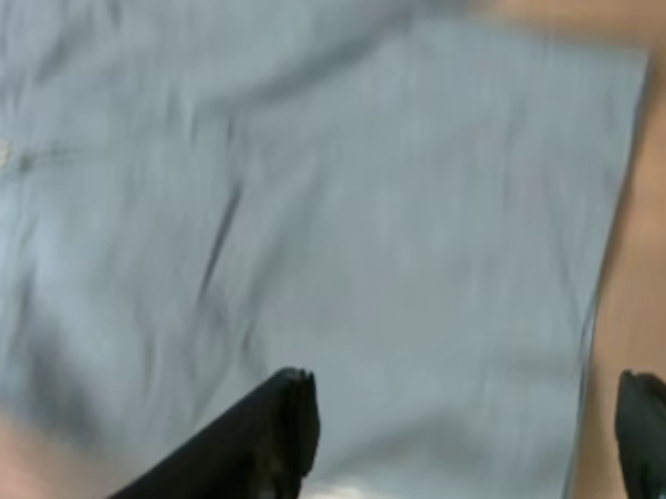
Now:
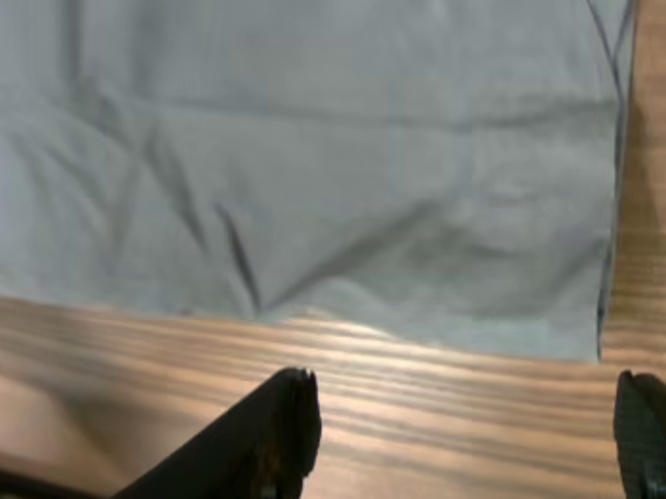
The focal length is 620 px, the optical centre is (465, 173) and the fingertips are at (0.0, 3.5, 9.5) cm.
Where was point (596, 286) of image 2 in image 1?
[561, 488]
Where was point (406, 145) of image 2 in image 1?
[434, 366]
